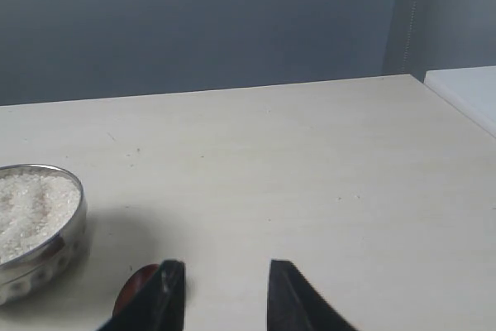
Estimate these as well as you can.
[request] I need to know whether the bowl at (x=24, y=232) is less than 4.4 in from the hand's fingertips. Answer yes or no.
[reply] no
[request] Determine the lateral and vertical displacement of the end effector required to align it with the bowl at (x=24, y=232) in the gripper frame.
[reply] left: 6.2 in / down: 3.1 in
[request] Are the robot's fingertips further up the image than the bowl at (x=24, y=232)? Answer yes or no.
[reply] no
